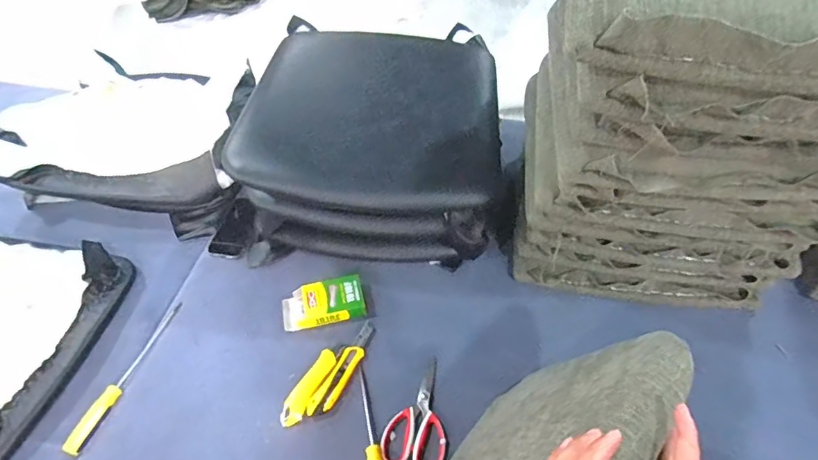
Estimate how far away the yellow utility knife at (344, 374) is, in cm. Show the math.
Edge pixels: (370, 322), (312, 416)
Physical size parallel to the image plane ≈ 19.6 cm
Size in pixels = √((370 − 312)² + (416 − 322)²) = 110 px
Focal length ≈ 500 px
Distance = focal length × physical size ÷ size in pixels = 500 × 19.6 ÷ 110 = 89.1 cm
